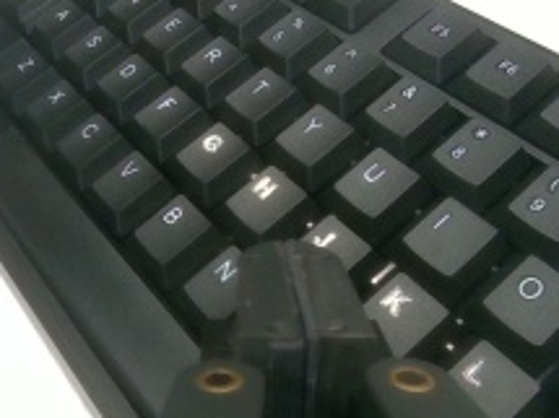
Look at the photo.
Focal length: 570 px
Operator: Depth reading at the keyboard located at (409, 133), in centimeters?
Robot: 12.4
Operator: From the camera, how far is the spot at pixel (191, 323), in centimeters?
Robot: 11.2
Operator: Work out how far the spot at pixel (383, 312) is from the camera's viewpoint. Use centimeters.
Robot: 10.3
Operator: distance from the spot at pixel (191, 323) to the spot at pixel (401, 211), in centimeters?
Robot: 4.8
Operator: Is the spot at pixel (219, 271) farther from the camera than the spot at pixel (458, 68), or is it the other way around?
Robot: spot at pixel (458, 68)
